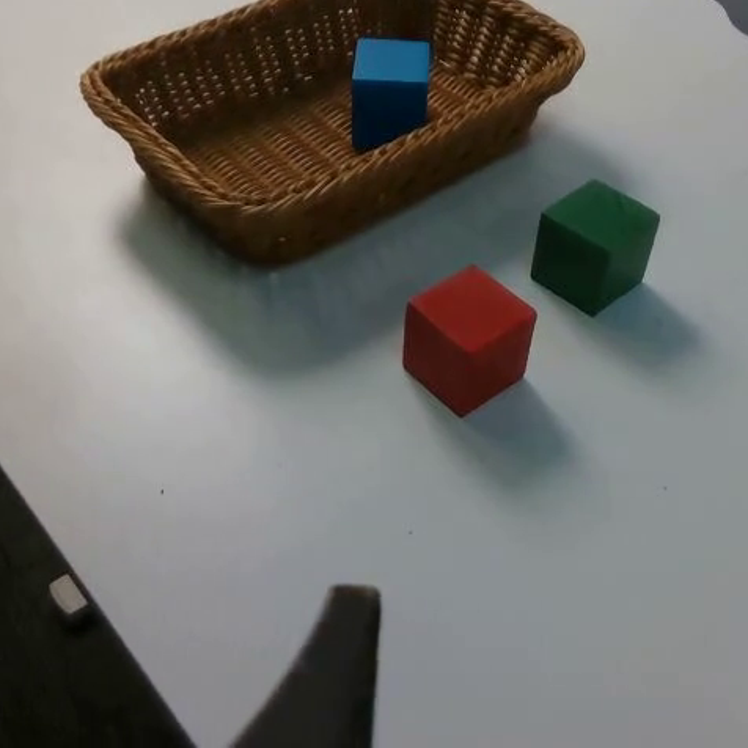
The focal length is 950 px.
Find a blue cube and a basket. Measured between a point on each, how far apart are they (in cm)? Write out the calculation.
Blue cube: at (392, 88), depth ≈ 61.8 cm
Basket: at (238, 200), depth ≈ 52.7 cm
Gap across the image ≈ 12.5 cm
Depth gap = 61.8 − 52.7 = 9.1 cm
Distance = √(gap across the image² + depth gap²) = √(12.5² + 9.1²) = 15.5 cm
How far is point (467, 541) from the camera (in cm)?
45.8
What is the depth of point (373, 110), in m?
0.631
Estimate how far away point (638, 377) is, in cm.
53.4
